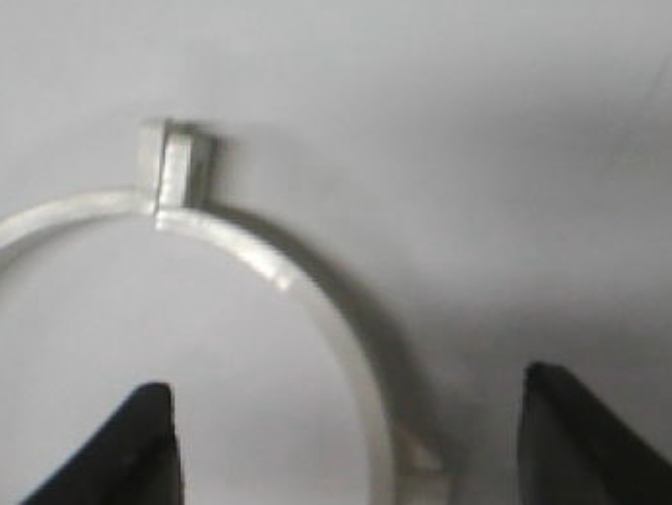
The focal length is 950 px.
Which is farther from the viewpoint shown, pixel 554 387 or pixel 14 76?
pixel 14 76

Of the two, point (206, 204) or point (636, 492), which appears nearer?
point (636, 492)

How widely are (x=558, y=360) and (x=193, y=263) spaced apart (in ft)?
0.28

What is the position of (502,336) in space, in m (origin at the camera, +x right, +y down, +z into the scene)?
(0.037, 0.019, 0.217)

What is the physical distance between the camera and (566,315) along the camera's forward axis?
216mm

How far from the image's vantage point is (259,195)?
0.717 ft

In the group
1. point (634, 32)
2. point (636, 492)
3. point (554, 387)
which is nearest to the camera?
point (636, 492)

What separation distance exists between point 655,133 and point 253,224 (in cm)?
9.2

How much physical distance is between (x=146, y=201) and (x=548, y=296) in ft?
0.30

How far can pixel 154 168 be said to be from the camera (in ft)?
0.69

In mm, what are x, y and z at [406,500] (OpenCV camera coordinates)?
(15, 53, 209)

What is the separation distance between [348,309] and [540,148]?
0.06 meters

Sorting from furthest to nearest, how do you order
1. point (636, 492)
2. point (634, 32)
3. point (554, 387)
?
point (634, 32), point (554, 387), point (636, 492)

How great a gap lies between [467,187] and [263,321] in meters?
0.06

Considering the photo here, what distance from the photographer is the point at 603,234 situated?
0.700 ft

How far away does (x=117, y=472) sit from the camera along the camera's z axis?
92 millimetres

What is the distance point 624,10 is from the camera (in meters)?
0.21

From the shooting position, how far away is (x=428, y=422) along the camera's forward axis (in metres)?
0.22

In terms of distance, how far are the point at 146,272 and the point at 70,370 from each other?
2.9 cm

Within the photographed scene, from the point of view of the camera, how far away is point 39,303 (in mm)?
225

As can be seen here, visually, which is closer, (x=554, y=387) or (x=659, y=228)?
(x=554, y=387)

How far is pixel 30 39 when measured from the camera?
0.22 m

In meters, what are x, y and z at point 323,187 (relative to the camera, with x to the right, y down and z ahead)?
(-0.003, -0.015, 0.217)
